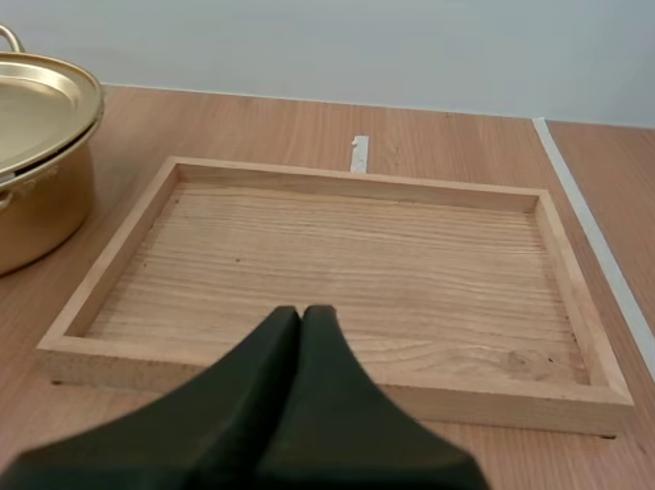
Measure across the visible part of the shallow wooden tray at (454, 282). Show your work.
Actual span ≈ 25.9 cm
Edges: (90, 269), (597, 315)
Span in the image = √((597 − 90)² + (315 − 269)²) = 509 px
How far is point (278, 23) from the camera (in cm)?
43.9
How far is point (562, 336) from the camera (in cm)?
26.3
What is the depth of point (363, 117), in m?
0.460
